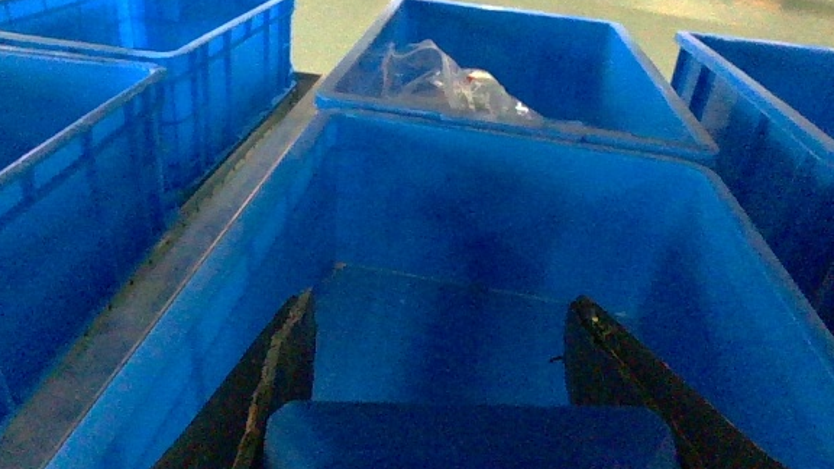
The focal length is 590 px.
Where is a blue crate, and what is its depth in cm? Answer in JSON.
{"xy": [581, 73], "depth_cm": 90.4}
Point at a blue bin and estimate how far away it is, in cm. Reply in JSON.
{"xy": [39, 203], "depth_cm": 40.0}
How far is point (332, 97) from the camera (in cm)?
51.4
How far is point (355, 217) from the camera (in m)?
0.538
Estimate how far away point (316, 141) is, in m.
0.449
